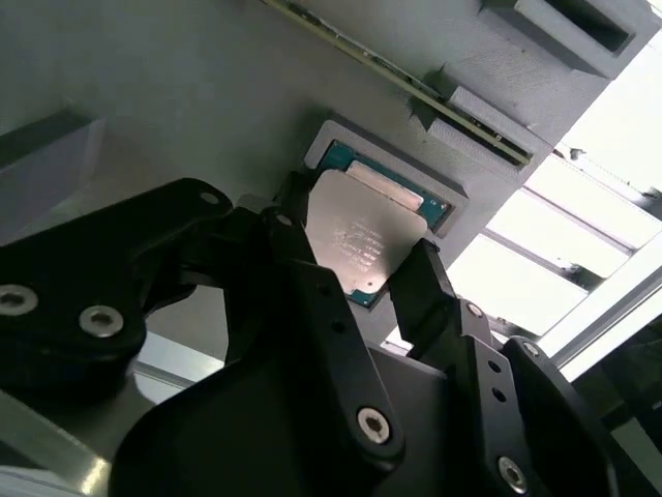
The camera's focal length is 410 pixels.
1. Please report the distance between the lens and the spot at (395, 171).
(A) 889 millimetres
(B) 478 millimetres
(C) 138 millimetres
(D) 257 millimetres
C
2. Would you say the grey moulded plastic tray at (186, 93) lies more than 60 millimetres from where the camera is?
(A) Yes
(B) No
A
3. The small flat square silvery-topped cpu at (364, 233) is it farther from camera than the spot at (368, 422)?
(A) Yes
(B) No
A
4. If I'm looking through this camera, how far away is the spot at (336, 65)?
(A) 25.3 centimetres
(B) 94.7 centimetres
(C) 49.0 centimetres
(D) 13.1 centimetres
D
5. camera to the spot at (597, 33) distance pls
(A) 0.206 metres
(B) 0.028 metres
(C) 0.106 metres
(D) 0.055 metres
C
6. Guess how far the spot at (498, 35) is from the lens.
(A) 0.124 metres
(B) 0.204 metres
A
